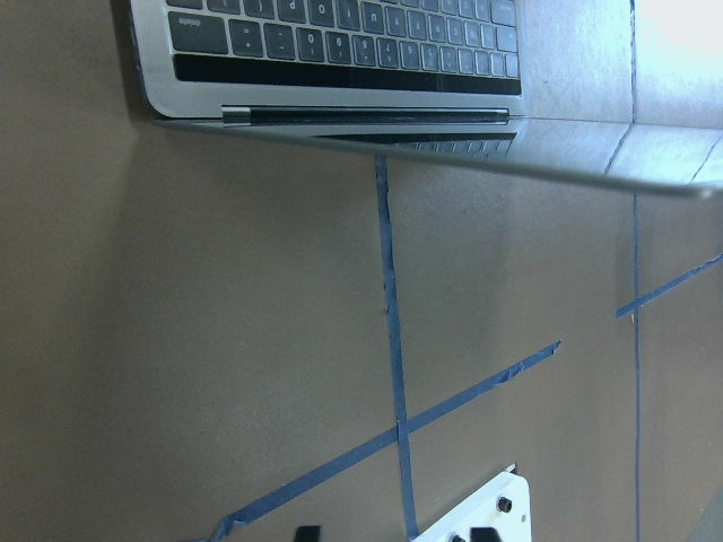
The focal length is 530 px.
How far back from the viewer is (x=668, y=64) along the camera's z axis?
2.098 ft

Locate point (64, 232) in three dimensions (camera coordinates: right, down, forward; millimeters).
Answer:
(-119, -17, 209)

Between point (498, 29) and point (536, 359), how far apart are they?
0.891 feet

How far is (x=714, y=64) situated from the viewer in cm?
76.3

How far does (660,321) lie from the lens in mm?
665

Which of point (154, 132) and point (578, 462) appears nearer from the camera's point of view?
point (154, 132)

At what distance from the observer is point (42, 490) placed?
0.209 m

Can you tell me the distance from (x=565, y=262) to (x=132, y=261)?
389 mm

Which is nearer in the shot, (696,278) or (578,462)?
(578,462)

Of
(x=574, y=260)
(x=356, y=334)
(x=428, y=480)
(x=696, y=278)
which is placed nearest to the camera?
(x=356, y=334)

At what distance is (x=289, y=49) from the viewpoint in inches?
10.43

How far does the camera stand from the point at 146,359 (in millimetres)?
234

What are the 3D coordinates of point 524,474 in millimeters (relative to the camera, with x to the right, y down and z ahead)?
(142, 176, 459)

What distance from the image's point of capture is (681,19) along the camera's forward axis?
663mm

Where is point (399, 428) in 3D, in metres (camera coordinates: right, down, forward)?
(0.025, 0.102, 0.348)

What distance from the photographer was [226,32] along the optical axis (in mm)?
242

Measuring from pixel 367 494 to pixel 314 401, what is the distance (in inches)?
3.14

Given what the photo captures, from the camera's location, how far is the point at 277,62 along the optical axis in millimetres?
260

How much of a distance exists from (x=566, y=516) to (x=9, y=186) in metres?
0.538

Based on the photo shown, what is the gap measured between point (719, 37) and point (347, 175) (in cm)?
76.8

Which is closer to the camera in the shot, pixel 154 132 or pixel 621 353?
pixel 154 132

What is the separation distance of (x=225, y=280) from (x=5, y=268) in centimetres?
9.1

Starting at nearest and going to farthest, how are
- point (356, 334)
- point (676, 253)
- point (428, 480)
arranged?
point (356, 334) → point (428, 480) → point (676, 253)
